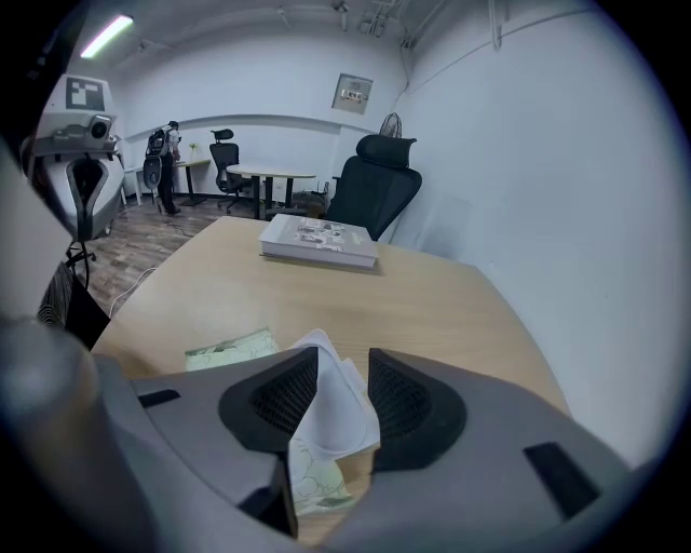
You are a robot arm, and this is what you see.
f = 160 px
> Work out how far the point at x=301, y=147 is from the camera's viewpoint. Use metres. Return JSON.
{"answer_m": 2.080}
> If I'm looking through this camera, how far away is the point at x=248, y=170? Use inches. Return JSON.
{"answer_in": 52.8}
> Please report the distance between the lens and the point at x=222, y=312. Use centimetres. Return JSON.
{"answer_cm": 21.7}
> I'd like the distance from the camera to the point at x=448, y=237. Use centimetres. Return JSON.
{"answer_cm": 82.9}
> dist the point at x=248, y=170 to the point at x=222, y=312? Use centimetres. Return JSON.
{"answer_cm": 173.5}
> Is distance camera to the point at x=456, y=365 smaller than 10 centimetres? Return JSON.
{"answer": false}
